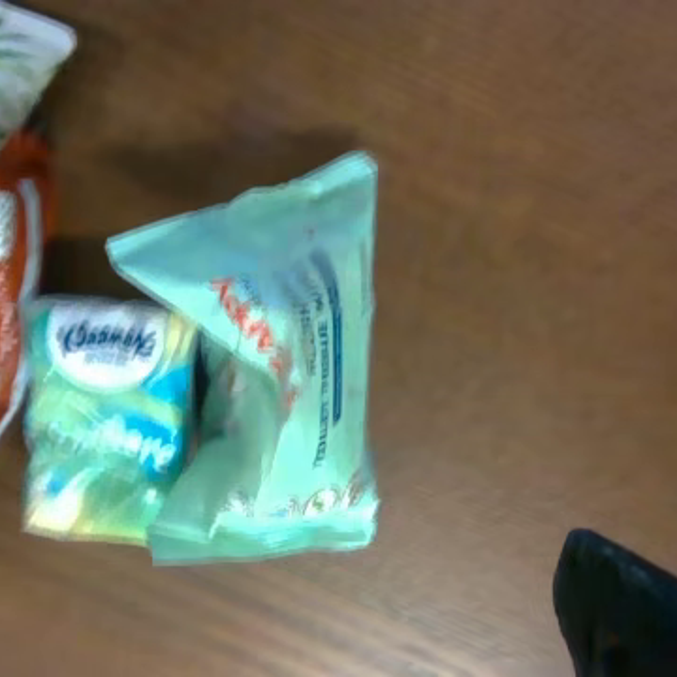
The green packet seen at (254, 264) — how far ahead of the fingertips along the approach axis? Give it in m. 0.090 m
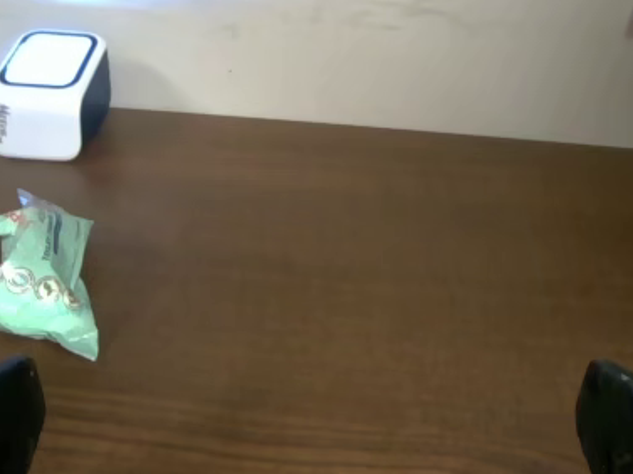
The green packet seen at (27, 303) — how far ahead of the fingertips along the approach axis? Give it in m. 0.170 m
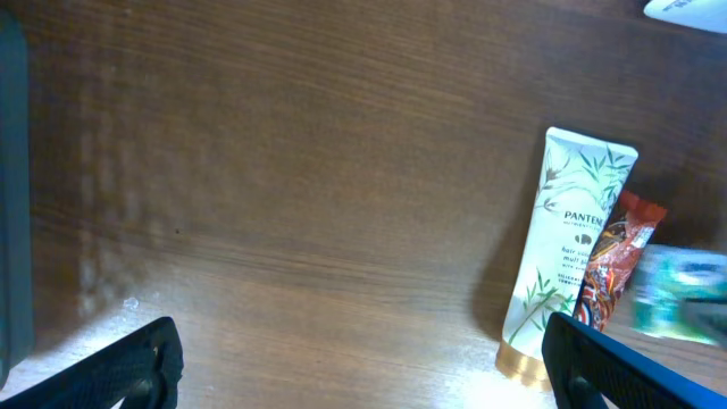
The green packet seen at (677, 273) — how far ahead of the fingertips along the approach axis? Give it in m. 0.177 m
